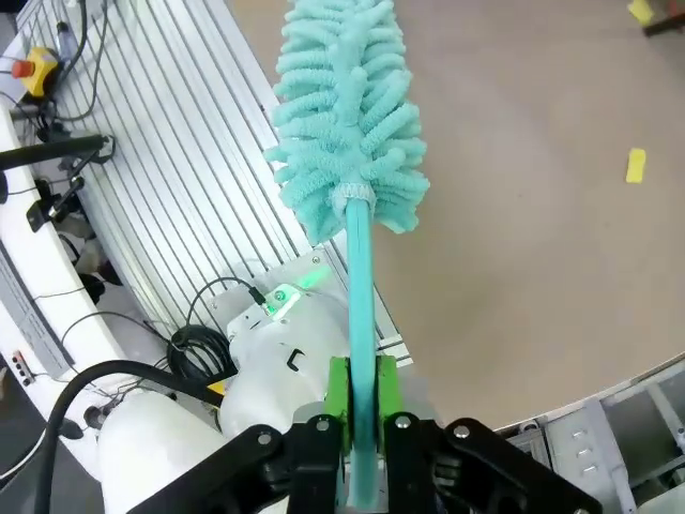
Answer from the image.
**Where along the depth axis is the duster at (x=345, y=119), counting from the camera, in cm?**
Roughly 14.9 cm from the viewpoint.

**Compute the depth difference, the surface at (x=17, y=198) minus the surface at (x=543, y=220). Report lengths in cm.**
The gap is 21.9 cm.

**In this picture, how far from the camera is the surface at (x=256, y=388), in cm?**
Approximately 40.0 cm.

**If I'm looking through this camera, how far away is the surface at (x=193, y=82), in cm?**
Looks like 50.3 cm.

